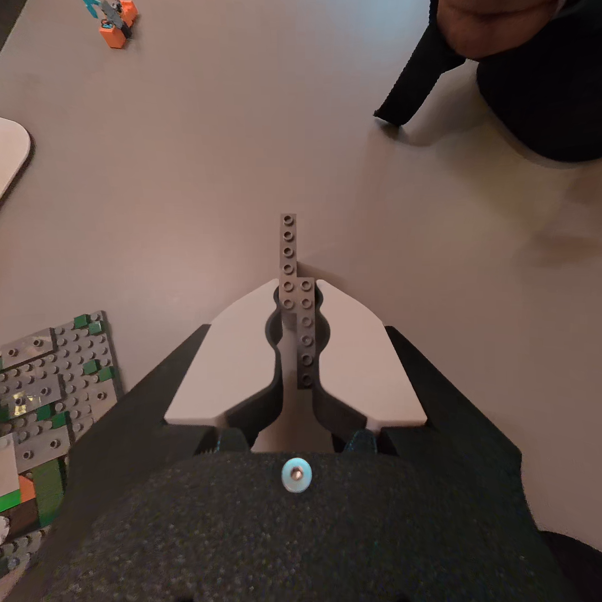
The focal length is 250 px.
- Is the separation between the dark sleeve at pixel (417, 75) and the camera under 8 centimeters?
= no
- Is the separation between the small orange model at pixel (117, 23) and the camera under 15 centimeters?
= no
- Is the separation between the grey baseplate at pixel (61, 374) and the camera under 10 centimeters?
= no
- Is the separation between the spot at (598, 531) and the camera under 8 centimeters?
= no
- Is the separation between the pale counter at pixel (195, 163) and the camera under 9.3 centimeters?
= no
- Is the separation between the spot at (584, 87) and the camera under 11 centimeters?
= no
